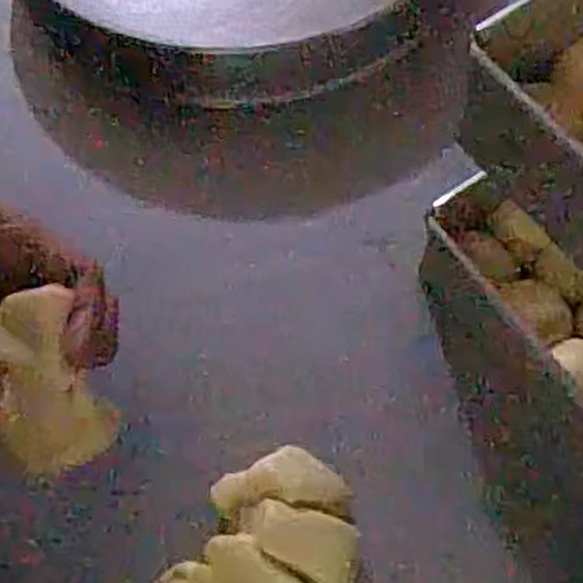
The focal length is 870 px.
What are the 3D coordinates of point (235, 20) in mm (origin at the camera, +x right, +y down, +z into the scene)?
(-32, -157, 490)

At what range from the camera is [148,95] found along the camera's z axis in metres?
0.50

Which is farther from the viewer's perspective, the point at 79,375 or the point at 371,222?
the point at 371,222

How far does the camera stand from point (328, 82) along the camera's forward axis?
493 mm

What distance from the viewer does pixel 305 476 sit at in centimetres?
40.3

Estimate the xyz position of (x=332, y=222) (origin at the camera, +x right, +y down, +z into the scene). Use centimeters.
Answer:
(2.3, -3.8, 48.2)

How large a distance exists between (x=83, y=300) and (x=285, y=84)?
0.681 ft

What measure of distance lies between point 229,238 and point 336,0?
152 millimetres

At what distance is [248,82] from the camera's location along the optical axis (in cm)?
49.3

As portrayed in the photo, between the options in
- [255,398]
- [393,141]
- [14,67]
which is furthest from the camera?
[14,67]

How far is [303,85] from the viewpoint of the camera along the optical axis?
493 mm

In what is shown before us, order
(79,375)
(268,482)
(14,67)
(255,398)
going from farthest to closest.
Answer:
(14,67) > (255,398) > (268,482) > (79,375)

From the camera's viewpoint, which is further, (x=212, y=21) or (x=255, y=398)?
(x=212, y=21)

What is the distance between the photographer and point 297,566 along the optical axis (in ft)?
1.26

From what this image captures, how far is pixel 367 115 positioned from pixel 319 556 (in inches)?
9.39

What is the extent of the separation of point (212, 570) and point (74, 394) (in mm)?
100

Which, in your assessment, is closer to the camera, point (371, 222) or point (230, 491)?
point (230, 491)

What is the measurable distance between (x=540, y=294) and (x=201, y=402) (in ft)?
0.58

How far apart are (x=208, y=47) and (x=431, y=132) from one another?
0.443 feet

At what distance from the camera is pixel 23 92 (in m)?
0.53

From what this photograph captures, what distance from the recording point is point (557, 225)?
43.4 cm

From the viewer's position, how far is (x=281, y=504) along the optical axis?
395 millimetres

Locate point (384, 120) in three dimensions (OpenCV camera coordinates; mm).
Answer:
(53, -97, 491)
